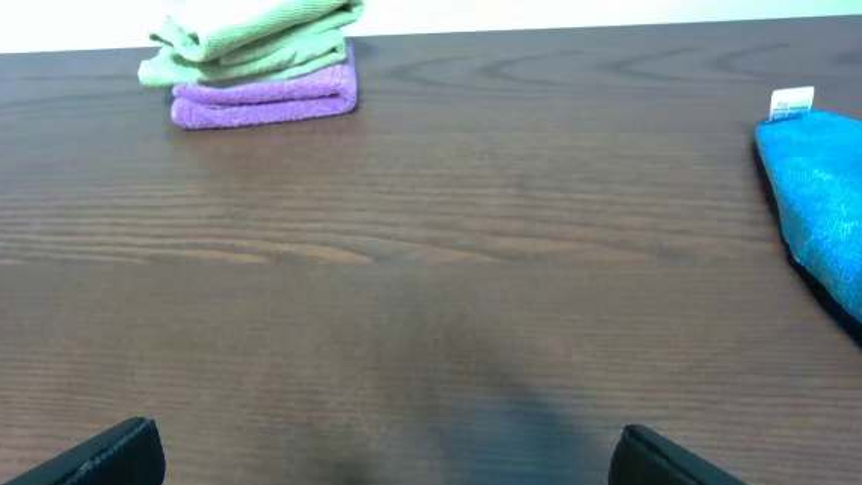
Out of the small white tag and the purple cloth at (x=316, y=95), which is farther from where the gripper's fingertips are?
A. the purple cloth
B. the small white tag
B. the small white tag
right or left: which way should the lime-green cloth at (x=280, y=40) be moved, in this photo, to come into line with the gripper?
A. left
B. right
B. right
